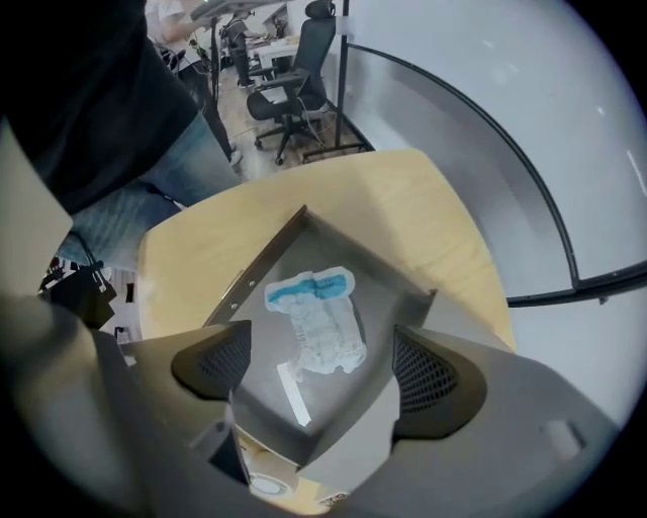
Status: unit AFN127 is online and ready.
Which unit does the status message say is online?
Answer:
AFN127
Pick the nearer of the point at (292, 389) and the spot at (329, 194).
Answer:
the point at (292, 389)
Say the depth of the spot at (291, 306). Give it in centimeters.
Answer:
14.2 cm
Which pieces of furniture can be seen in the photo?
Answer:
Tables and an office chair
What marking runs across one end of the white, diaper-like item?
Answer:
A blue band runs across one end of it.
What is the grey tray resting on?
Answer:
The grey tray is resting on a light wooden table.
